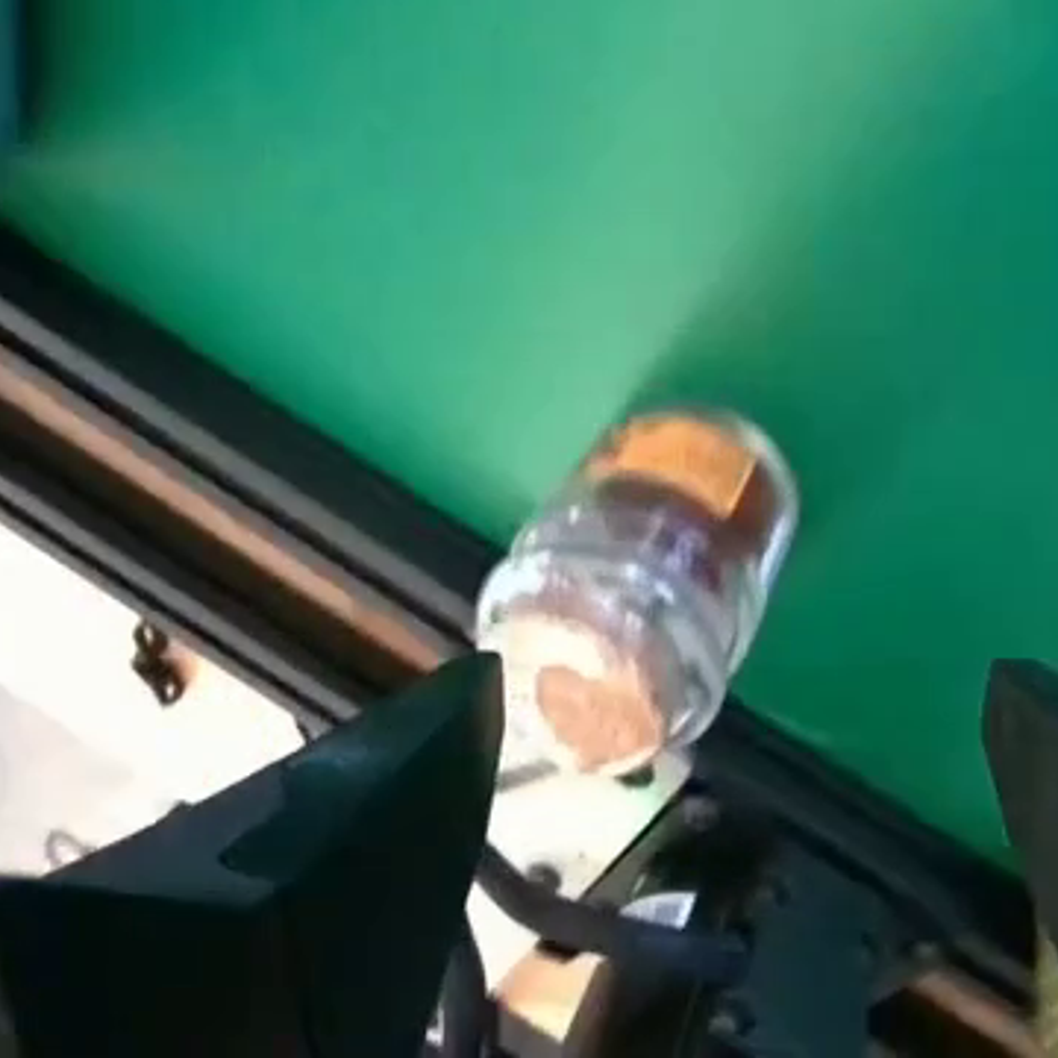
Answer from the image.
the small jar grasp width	3.9 cm
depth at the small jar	13.2 cm
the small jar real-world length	6.5 cm
